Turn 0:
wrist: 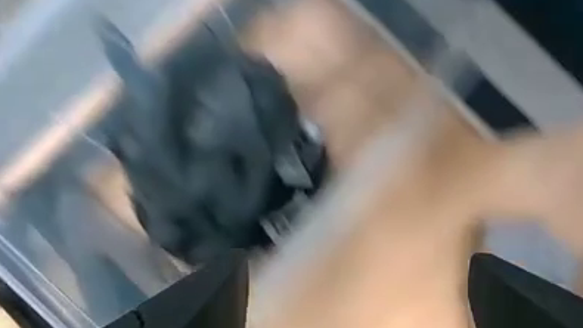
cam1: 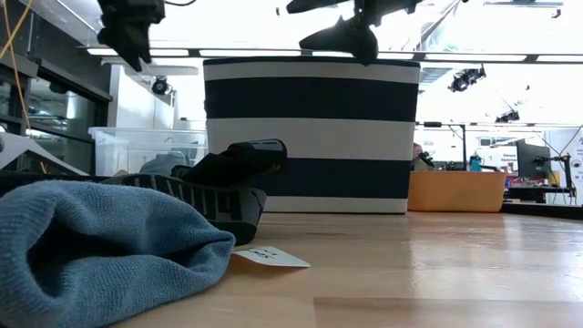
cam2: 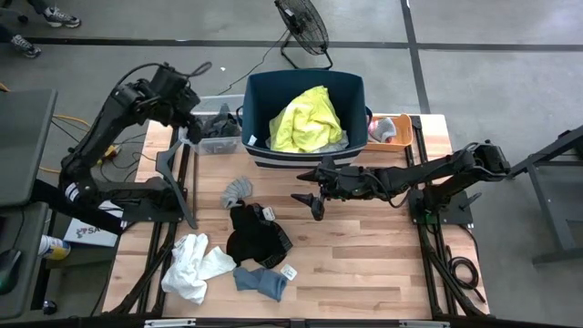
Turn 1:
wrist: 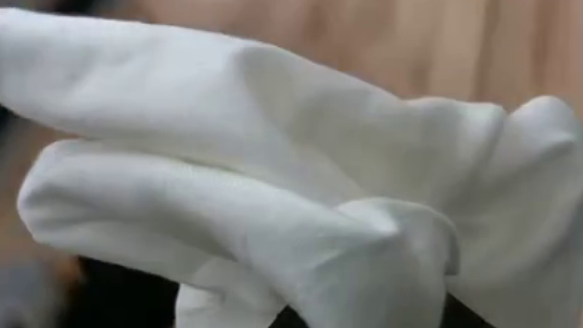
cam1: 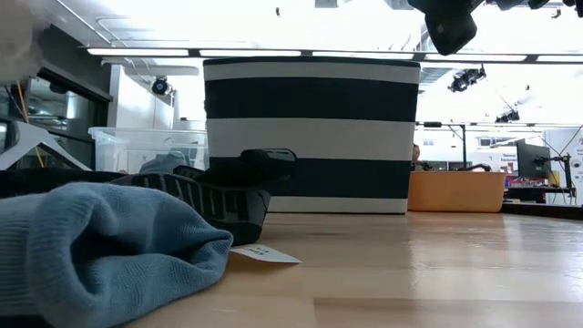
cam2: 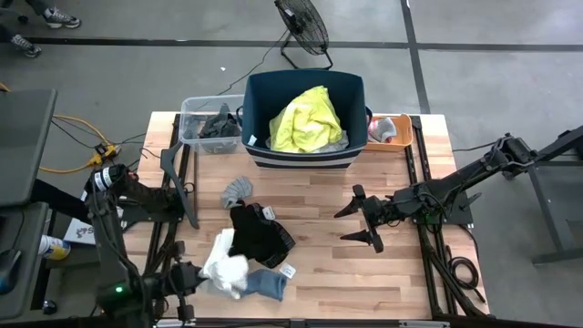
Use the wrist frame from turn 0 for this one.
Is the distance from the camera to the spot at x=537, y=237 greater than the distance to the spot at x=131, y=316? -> Yes
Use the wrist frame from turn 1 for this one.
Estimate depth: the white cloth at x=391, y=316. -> 0.069 m
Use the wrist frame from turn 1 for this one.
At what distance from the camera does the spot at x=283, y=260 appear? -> 0.077 m
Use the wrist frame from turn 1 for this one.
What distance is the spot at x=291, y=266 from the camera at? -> 0.076 m
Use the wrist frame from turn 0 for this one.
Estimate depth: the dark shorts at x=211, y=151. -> 0.317 m
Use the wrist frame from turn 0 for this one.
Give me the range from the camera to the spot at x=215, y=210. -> 0.325 m
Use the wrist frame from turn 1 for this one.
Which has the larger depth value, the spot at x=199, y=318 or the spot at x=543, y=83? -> The spot at x=543, y=83
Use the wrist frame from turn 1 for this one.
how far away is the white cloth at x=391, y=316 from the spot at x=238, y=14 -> 0.566 m
